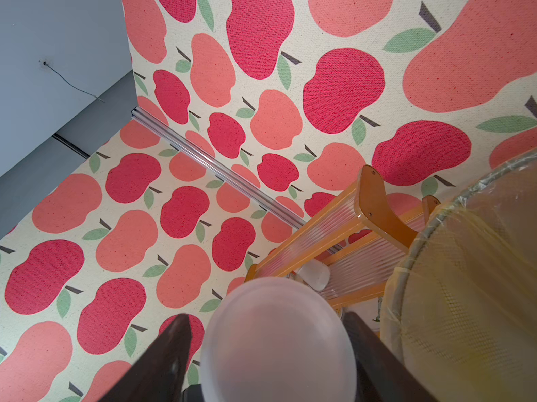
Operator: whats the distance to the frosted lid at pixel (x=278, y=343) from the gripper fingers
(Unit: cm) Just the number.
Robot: 2.0
